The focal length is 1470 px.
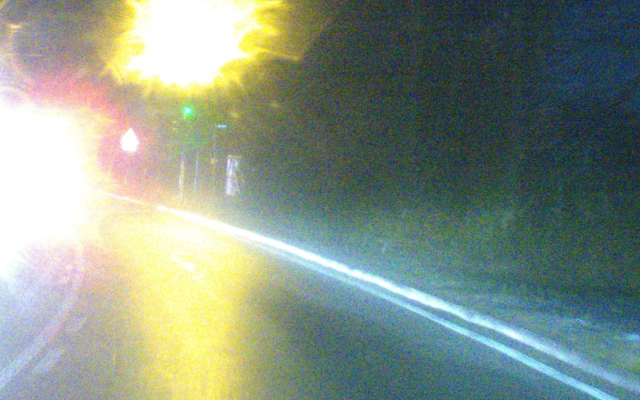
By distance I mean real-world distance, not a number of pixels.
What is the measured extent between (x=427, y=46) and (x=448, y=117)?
3.20 meters

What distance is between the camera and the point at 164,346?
1359 cm

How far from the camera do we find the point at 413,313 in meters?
16.5

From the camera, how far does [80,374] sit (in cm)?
1146

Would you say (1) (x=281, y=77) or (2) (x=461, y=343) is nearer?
(2) (x=461, y=343)

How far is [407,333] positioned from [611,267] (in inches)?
477

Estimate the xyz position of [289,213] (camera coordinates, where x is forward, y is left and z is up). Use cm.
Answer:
(3741, 77, -34)

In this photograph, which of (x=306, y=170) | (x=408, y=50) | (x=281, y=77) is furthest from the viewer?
(x=281, y=77)

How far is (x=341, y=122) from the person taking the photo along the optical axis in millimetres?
29751

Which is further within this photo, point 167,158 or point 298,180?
point 167,158

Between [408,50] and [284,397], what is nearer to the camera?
[284,397]

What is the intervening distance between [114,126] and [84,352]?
193 feet

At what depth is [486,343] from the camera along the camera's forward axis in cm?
1330

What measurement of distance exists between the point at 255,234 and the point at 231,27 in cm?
3391

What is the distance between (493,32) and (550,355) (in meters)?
14.7

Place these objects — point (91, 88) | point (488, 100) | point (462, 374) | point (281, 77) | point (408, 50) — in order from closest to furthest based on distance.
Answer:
point (462, 374) < point (488, 100) < point (408, 50) < point (281, 77) < point (91, 88)

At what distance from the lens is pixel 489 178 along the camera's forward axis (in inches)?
1027

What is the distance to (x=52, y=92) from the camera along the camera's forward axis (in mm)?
70401

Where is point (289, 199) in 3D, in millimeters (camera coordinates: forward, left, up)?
(35700, 743, 22)

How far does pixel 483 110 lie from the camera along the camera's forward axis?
87.2 feet

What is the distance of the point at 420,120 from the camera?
2641 centimetres

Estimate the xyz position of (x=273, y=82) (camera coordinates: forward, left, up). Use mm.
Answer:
(42240, 1325, 3356)

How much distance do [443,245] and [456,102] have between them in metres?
4.46
